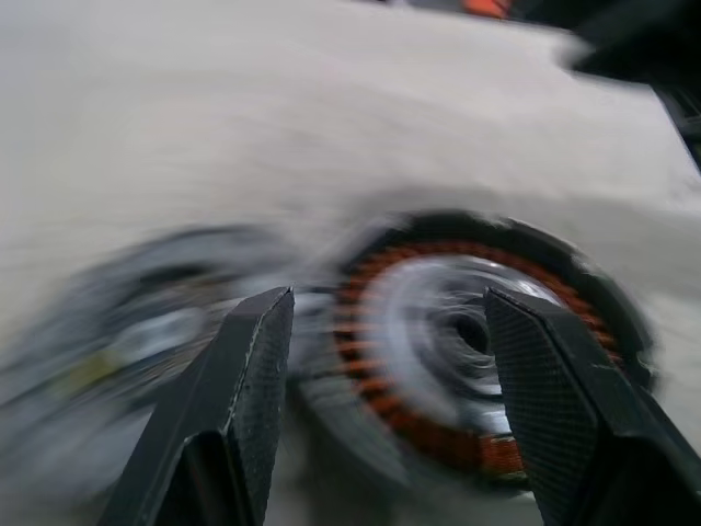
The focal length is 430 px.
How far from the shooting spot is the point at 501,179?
0.676ft

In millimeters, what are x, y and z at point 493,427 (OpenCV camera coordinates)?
(32, 37, 98)

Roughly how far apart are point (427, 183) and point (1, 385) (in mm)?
170

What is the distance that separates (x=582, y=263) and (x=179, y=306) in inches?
4.75

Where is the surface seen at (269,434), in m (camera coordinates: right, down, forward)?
(-0.017, 0.035, 0.090)

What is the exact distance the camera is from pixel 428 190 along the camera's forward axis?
19.9 cm

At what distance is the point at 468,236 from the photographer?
0.14 metres

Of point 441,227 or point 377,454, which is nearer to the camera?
point 377,454

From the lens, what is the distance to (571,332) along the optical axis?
7.5 centimetres

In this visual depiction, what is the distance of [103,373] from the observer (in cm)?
11.3

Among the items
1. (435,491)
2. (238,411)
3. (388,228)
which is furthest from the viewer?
(388,228)

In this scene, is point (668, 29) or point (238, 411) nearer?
point (238, 411)

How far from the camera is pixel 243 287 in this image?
129mm

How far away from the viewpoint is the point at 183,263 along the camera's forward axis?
135 mm

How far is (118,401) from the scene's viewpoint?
105mm

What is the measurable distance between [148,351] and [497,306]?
0.304ft

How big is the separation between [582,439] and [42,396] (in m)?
0.12

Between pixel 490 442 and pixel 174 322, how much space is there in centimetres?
8.7

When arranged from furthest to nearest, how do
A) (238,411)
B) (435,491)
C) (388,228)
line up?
(388,228)
(435,491)
(238,411)

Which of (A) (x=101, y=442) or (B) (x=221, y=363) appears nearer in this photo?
(B) (x=221, y=363)

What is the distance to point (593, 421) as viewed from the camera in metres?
0.06

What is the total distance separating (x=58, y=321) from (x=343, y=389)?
0.09 meters

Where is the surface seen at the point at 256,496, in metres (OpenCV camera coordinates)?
(-0.016, 0.038, 0.071)
